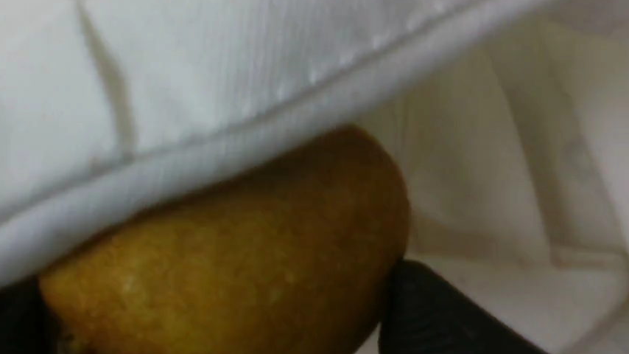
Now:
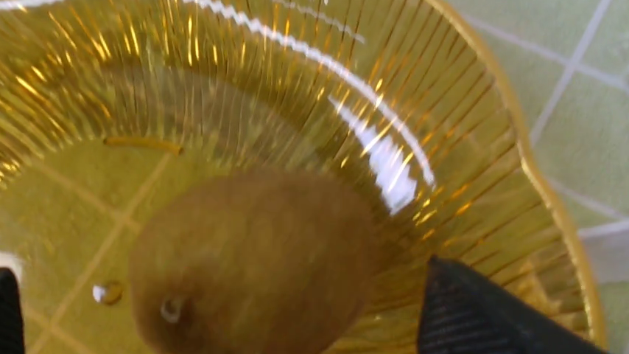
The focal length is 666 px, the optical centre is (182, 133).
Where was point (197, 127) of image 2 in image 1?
out of view
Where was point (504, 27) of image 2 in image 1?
out of view
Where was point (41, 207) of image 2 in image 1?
out of view
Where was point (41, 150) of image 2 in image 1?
out of view
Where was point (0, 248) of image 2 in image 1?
out of view
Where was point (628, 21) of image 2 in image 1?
out of view
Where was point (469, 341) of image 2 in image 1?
on the gripper
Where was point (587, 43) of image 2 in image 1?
out of view
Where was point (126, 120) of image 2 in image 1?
out of view
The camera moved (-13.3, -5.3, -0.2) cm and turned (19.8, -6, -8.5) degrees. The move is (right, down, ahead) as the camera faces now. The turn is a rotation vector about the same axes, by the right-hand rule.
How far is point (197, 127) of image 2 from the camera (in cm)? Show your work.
Same point in image 1: out of view, so can't triangulate
Depth by eye ~ 22.4 cm
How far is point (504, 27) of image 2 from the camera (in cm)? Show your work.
Same point in image 1: out of view, so can't triangulate
Depth by eye ~ 23.9 cm
